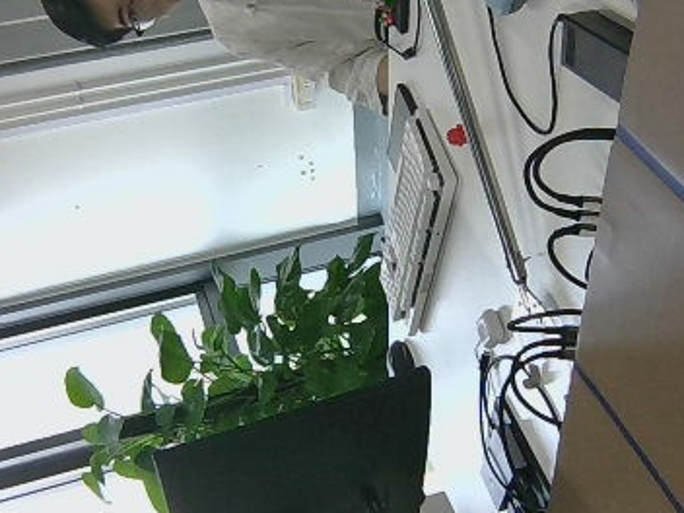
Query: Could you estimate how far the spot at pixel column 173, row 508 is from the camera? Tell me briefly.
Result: Depth: 1.00 meters.
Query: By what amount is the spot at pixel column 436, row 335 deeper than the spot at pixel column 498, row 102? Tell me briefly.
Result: 0.44 meters more distance.
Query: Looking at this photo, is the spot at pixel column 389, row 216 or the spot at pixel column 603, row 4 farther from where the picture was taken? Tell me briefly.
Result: the spot at pixel column 389, row 216
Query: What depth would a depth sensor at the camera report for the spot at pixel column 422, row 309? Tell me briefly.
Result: 1.45 meters or so.
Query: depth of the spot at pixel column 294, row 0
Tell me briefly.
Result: I'd estimate 1.56 meters.
